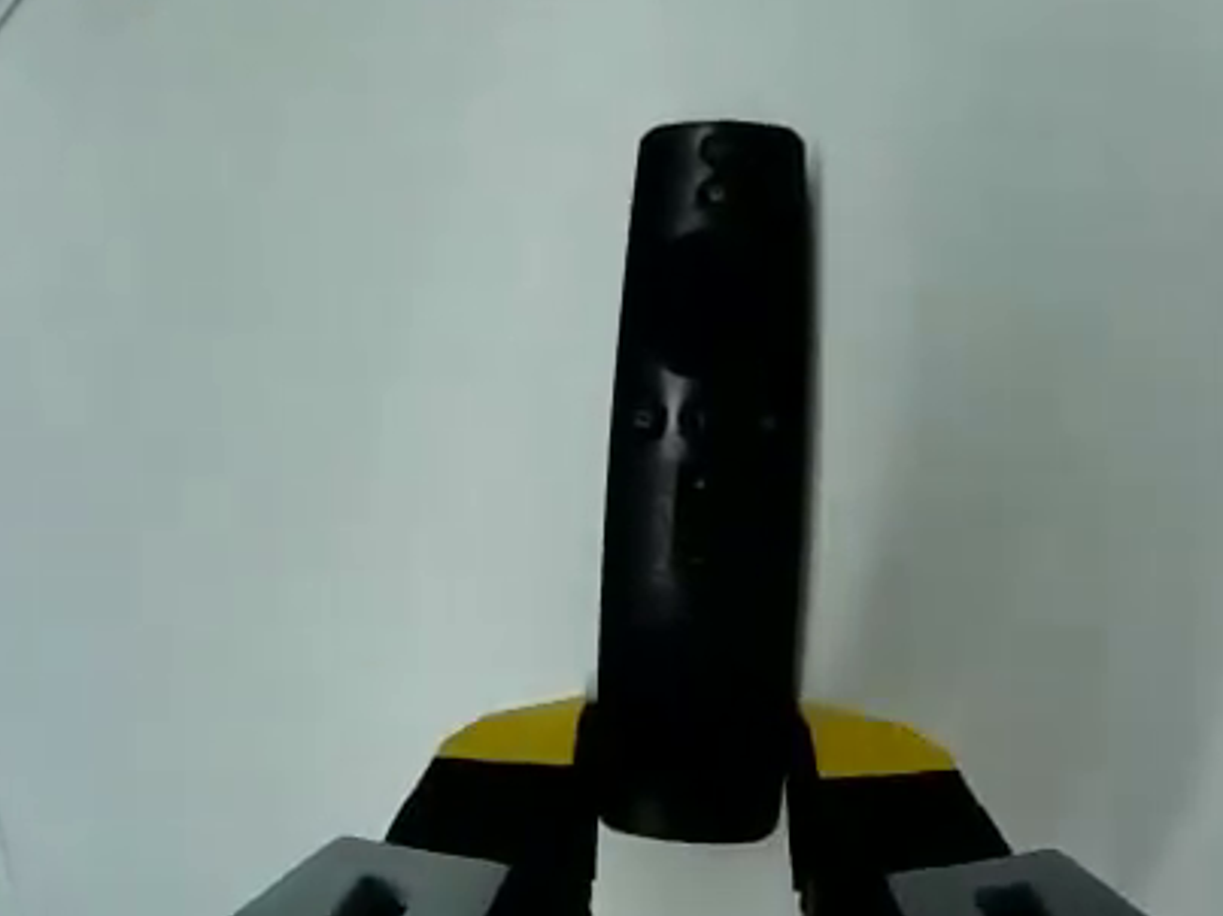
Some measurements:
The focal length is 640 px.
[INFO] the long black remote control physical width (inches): 1.5
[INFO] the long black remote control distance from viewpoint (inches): 4.5
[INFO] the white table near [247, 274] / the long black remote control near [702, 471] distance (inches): 5.9
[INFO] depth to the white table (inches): 6.0
